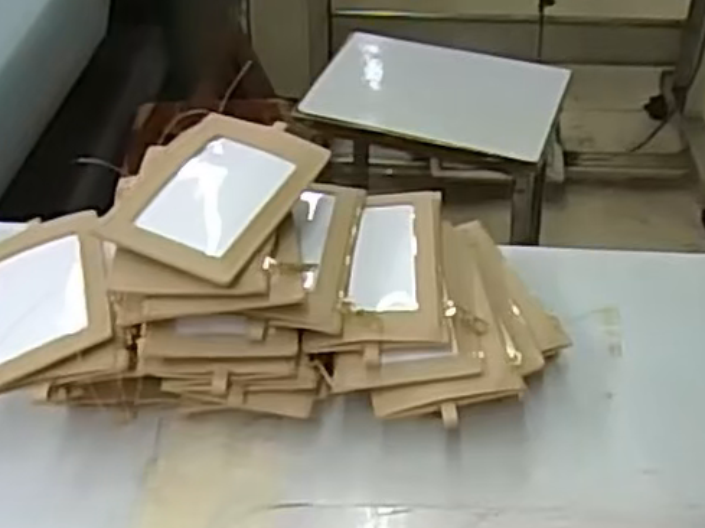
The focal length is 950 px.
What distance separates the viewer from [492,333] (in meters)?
0.486

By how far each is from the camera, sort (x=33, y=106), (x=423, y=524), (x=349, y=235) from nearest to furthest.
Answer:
(x=423, y=524), (x=349, y=235), (x=33, y=106)

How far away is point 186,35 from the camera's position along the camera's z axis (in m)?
1.595

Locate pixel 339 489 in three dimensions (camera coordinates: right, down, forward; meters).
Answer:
(-0.006, 0.110, 0.480)

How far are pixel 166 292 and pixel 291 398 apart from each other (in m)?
0.083

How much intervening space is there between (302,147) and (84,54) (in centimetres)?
61.1

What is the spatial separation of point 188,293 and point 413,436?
0.144 metres

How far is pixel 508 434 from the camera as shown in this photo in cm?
50.0

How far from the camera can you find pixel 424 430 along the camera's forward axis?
0.504 m

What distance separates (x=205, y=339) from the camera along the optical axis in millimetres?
470

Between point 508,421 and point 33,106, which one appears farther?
point 33,106

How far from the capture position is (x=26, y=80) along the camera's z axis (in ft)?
2.898

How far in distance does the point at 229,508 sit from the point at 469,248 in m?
0.191

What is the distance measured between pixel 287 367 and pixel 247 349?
0.022m

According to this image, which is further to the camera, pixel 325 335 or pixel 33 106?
pixel 33 106

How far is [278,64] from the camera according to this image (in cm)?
181.2

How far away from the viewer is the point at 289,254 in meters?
0.473

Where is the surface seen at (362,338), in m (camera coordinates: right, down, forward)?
(0.005, 0.036, 0.472)

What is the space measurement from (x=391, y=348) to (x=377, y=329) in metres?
0.012

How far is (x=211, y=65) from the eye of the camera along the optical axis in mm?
1650

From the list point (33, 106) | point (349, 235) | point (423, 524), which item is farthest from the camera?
point (33, 106)

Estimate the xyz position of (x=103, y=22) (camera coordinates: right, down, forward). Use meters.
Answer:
(-0.283, -0.275, 1.070)
